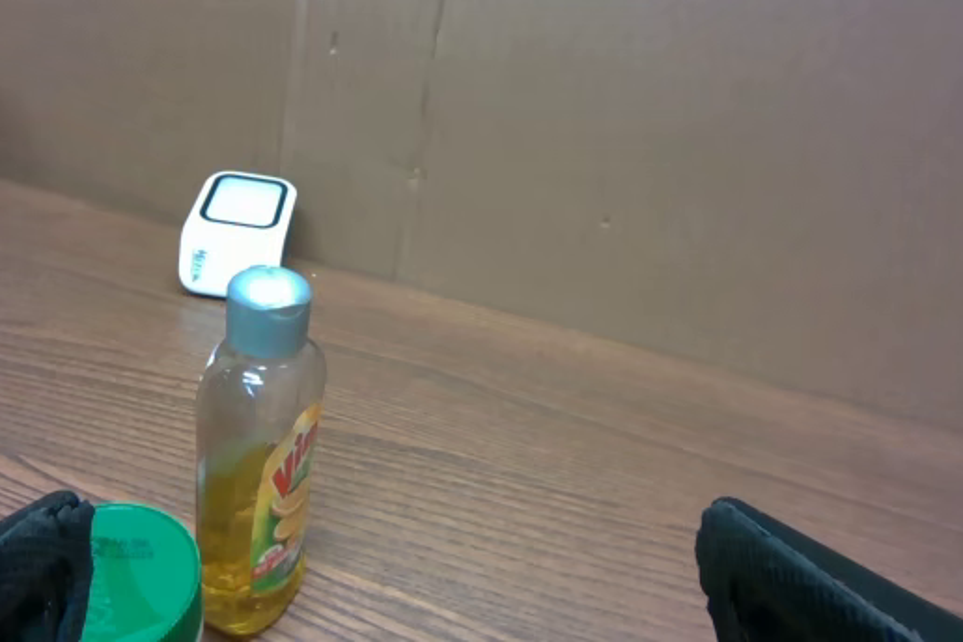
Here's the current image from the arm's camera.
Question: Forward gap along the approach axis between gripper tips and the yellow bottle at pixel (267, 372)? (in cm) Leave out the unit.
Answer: 12.0

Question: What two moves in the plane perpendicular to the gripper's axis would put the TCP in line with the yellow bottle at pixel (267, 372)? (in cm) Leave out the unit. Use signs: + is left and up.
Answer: (5.2, -4.4)

